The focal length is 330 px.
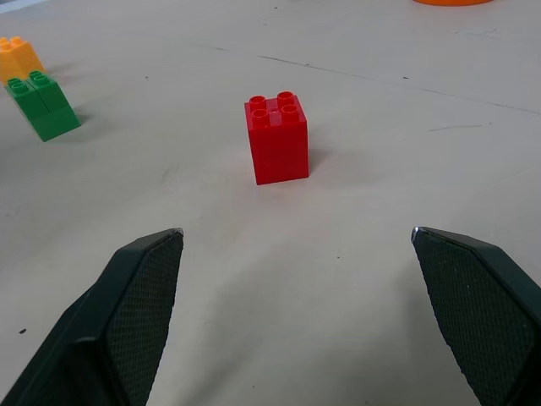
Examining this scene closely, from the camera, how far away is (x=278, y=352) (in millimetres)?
115

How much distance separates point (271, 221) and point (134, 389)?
107mm

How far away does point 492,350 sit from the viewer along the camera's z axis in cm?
6.6

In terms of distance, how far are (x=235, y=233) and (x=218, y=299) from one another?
0.037m

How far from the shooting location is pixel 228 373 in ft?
0.369

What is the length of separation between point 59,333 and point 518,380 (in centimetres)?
8.3

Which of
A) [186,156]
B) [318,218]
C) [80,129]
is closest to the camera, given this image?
[318,218]

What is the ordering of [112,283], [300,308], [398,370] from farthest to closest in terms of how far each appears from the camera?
[300,308], [398,370], [112,283]

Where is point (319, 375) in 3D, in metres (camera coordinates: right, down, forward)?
(0.017, 0.055, 0.107)

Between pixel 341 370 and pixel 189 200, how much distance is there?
4.54 inches

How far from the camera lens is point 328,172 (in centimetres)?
18.6

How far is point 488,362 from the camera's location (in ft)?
0.222

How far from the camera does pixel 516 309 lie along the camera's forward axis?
61 millimetres

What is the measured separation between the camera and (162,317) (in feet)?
0.268

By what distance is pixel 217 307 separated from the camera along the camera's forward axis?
130 mm

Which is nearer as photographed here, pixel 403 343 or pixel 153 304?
pixel 153 304

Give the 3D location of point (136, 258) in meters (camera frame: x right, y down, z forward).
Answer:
(-0.028, 0.012, 0.072)

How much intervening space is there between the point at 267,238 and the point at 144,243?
82mm

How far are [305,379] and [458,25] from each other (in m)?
0.362

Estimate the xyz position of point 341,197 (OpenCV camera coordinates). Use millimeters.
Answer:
(38, -3, 170)

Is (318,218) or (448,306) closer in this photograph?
(448,306)

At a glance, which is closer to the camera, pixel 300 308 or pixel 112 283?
pixel 112 283

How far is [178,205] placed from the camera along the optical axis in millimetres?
181
